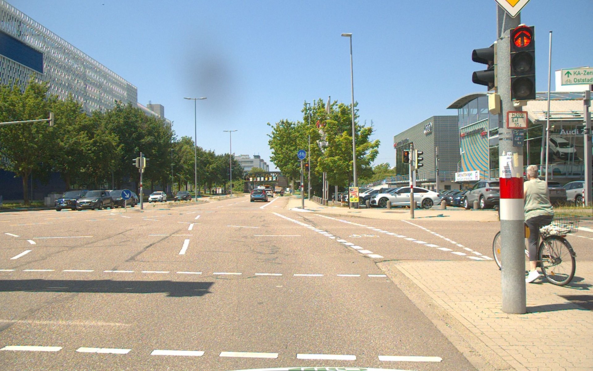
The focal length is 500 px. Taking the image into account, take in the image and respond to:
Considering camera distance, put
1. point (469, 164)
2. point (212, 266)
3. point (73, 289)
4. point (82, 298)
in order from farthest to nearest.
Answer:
point (469, 164) → point (212, 266) → point (73, 289) → point (82, 298)

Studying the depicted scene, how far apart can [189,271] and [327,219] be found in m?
13.2

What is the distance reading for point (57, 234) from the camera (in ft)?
50.4

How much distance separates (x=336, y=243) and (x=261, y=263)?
3745 mm

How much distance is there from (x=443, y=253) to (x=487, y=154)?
47306 millimetres

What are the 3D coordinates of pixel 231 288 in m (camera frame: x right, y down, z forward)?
(-1.03, 1.47, 7.27)

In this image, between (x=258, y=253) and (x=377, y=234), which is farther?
(x=377, y=234)

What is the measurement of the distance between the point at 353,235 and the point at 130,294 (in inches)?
352

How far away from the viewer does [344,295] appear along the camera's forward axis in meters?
6.89

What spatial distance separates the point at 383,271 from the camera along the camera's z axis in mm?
8933

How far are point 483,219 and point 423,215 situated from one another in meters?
3.43

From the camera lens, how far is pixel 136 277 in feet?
26.5

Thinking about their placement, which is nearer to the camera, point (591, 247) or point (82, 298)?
point (82, 298)

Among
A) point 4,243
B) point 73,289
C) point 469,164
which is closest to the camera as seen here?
point 73,289

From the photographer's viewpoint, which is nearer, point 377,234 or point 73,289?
point 73,289

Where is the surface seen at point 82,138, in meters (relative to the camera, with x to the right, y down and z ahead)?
(-26.56, -5.06, 60.50)

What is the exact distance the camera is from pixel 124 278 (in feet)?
26.2

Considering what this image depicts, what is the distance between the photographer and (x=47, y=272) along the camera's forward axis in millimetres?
8468

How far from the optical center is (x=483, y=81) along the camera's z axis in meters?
6.35

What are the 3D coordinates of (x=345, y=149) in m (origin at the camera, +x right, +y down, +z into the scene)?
(2.90, -2.02, 32.55)

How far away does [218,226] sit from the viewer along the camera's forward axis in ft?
59.5

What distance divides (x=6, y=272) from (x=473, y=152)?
187ft

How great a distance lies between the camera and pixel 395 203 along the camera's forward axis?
32501mm
